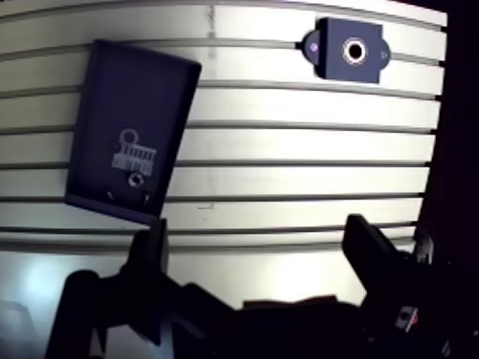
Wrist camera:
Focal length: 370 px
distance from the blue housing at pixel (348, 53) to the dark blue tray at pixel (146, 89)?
24.3 centimeters
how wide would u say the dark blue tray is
12.7 centimeters
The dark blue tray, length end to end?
20.9 centimeters
